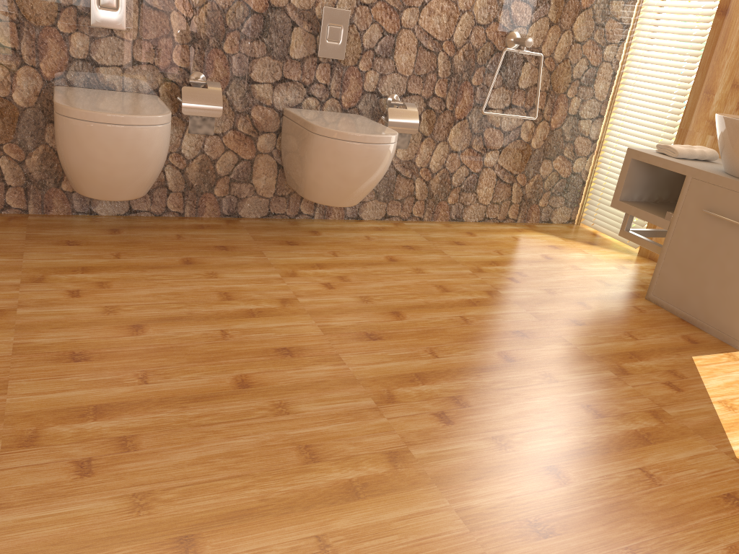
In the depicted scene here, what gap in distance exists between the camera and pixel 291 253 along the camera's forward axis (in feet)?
8.42

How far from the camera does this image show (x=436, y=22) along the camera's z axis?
287cm

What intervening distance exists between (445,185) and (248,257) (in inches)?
47.8

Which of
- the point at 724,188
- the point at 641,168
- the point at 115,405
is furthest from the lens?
the point at 641,168

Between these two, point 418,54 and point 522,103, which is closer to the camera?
point 418,54

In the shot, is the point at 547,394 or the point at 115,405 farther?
the point at 547,394

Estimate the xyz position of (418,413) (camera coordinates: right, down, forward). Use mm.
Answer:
(126, 347, 1626)

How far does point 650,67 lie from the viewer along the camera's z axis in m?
3.26

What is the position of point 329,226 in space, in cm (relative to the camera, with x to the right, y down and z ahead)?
(-19, -23, 297)

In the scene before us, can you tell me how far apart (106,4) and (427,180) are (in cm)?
159

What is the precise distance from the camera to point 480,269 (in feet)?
8.98

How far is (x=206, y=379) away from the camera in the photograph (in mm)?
1625

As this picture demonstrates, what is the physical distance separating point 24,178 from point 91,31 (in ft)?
2.01

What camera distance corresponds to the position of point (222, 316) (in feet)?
6.44

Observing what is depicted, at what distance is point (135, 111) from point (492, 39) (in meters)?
1.73

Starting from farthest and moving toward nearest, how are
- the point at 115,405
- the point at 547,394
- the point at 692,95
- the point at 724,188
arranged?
the point at 692,95 → the point at 724,188 → the point at 547,394 → the point at 115,405

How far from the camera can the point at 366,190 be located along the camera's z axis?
2.61m

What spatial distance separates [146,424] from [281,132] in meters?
1.67

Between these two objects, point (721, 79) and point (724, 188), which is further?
point (721, 79)

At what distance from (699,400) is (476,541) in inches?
41.3

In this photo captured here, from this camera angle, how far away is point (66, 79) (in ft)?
7.78

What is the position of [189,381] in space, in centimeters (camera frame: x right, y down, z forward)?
(-45, 26, 160)

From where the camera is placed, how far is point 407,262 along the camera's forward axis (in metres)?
2.68
